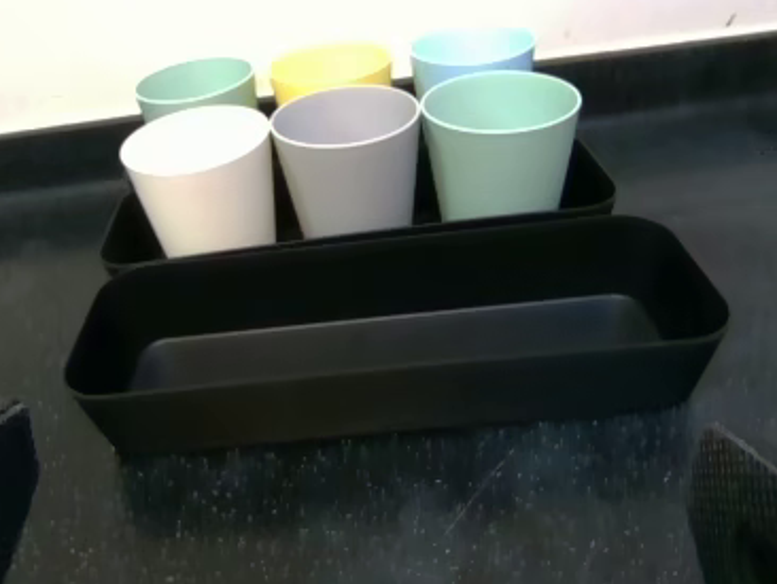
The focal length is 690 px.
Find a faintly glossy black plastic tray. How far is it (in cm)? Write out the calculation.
Pixel: (402, 415)
Opposite edges: (69, 360), (727, 303)
Size in the image = √((727 - 69)² + (360 - 303)²) = 660 px
True size ≈ 26.9 cm
Distance from the camera = focal length · true size / size in the image = 690 · 26.9 / 660 = 28.1 cm
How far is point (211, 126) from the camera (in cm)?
36.9
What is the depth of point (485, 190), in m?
0.330
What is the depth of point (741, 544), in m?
0.085
